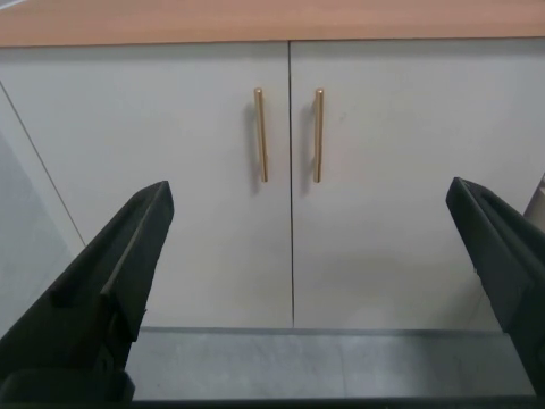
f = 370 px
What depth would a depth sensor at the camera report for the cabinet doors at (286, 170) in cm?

Around 59.3 cm.

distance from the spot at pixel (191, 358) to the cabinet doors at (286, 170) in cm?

Around 61.1 cm.

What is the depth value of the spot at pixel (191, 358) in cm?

Around 94.0 cm.

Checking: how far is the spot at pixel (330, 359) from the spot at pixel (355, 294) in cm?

Around 23.7 cm.

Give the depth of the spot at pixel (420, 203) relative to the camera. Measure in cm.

Around 62.1 cm.

